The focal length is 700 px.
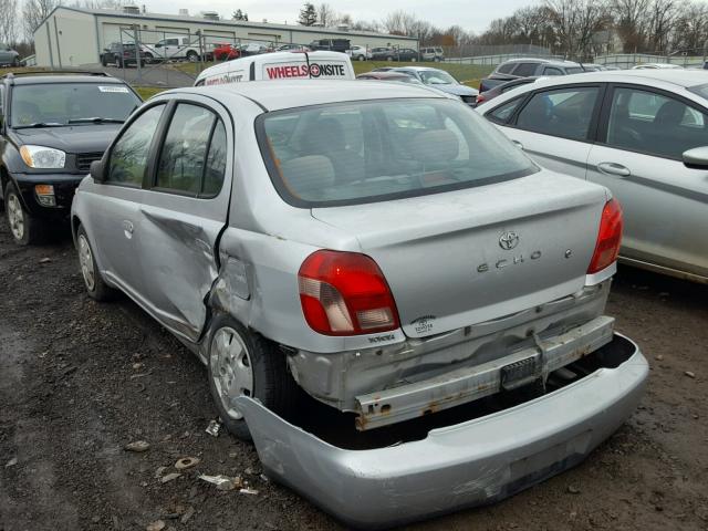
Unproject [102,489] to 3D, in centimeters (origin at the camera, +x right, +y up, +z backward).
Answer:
(-110, -98, -304)

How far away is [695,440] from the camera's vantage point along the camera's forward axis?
3.25m

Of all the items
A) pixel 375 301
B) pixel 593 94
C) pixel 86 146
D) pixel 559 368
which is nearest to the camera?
pixel 375 301

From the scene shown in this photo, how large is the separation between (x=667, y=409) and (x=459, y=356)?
1504 mm

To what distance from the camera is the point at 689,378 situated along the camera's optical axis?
388cm

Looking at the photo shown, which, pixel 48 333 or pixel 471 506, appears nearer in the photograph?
pixel 471 506

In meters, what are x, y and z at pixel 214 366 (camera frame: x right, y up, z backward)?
(-0.67, -0.48, -3.32)

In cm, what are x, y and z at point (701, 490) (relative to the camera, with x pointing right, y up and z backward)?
(145, -94, -289)

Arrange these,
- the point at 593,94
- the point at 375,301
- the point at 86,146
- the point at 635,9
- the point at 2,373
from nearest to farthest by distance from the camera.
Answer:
the point at 375,301 → the point at 2,373 → the point at 593,94 → the point at 86,146 → the point at 635,9

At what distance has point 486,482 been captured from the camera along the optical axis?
2494 millimetres

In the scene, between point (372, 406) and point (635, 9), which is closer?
point (372, 406)

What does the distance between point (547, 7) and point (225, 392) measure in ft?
254

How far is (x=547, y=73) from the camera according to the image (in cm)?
2094

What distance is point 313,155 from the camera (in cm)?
309

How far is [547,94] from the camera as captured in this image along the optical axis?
5.83m

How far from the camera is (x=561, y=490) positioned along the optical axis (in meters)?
2.91

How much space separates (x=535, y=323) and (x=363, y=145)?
3.65 feet

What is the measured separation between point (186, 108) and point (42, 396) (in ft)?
5.94

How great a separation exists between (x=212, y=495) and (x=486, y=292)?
1.45 meters

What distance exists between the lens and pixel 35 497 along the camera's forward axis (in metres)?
3.00

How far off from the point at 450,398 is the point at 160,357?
2355 mm

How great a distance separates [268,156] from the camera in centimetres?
306

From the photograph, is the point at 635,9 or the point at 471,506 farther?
the point at 635,9
